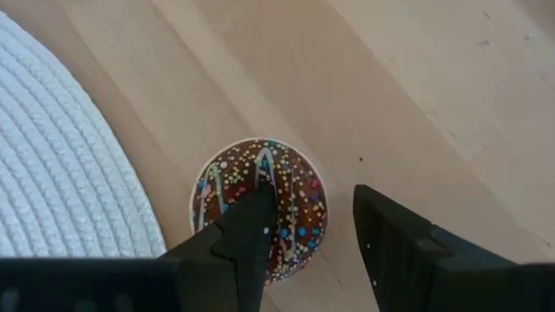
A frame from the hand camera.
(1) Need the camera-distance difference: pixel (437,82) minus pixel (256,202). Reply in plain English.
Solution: Looks like 3.6 centimeters.
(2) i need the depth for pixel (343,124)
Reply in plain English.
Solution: 12.3 centimeters or so.
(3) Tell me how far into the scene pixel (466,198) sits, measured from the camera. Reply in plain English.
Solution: Looks like 12.1 centimeters.
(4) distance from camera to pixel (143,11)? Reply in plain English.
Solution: The depth is 12.6 centimeters.
